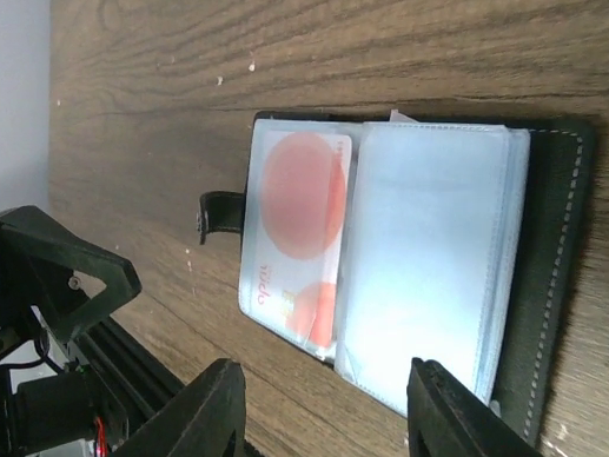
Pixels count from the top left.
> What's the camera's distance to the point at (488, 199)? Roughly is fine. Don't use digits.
one hundred twenty-four millimetres
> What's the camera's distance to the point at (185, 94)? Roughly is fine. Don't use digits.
two hundred ninety-seven millimetres
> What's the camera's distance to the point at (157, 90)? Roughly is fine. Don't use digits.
three hundred thirty millimetres
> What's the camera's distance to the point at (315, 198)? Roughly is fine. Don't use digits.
one hundred eighty-seven millimetres
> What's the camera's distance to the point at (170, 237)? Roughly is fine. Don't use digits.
three hundred twenty-three millimetres
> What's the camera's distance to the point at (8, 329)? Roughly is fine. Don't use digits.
two hundred twenty-five millimetres
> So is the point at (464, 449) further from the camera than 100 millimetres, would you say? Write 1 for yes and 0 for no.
0
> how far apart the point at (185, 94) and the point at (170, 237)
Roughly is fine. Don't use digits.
ninety-seven millimetres
